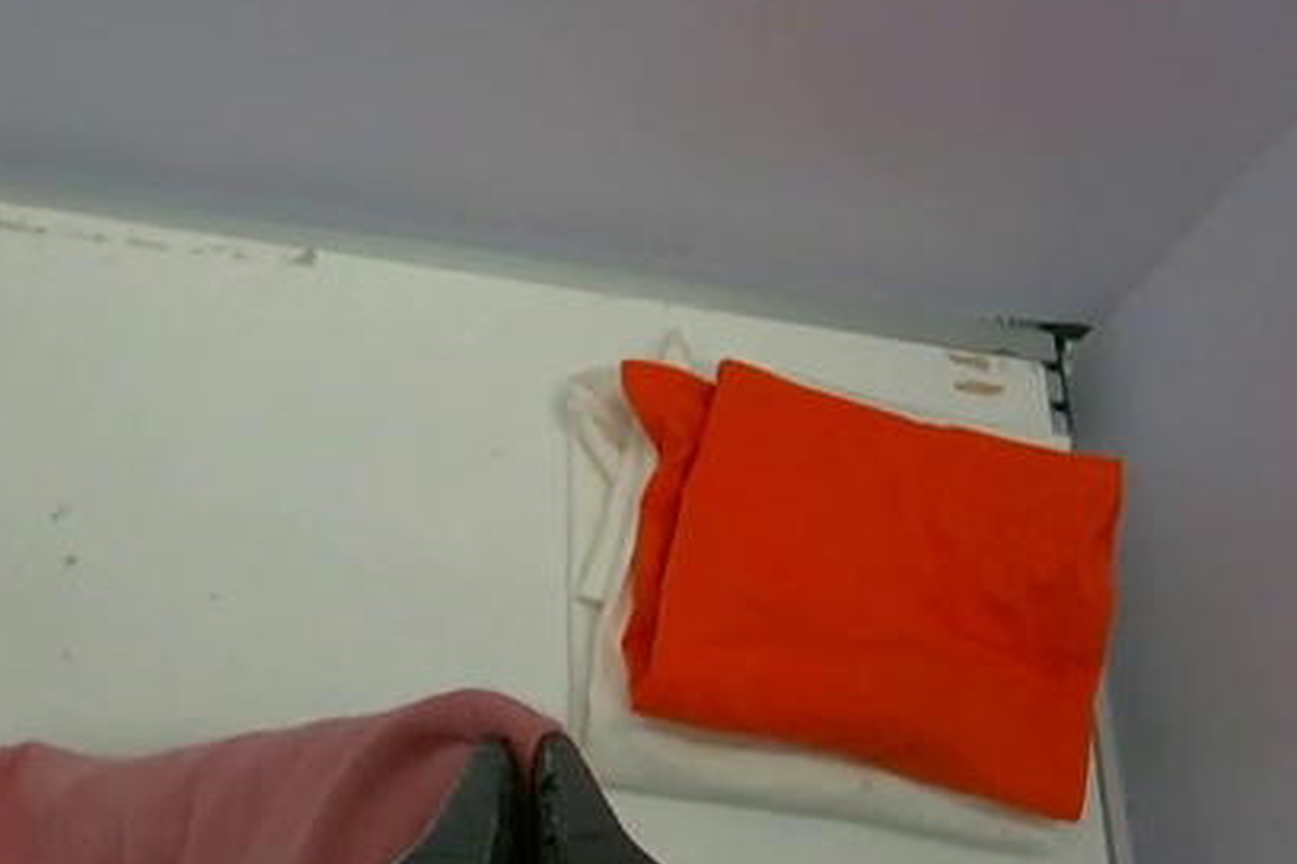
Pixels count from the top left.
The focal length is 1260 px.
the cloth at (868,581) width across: 0.24 m
